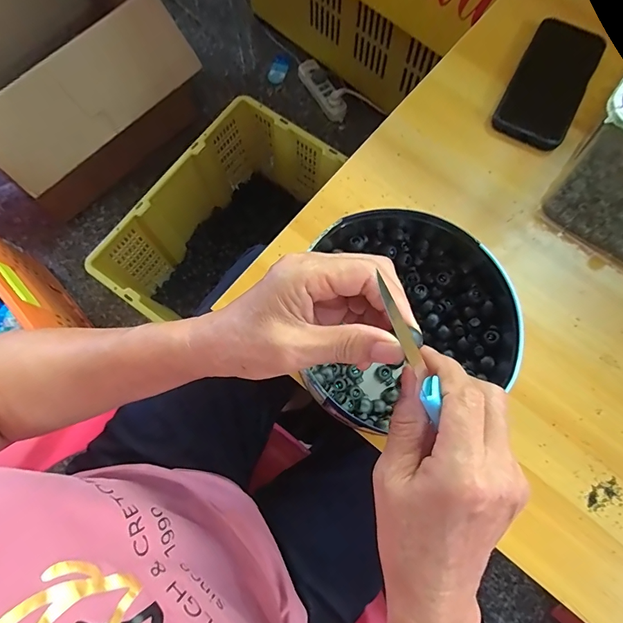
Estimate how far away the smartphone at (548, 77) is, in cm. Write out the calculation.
Edges: (575, 26), (521, 142)
Physical span across the view ≈ 14.5 cm
Span in pixels = √((575 - 521)² + (142 - 26)²) = 128 px
Focal length ≈ 390 px
Distance = focal length × physical span / span in pixels = 390 × 14.5 / 128 = 44.2 cm
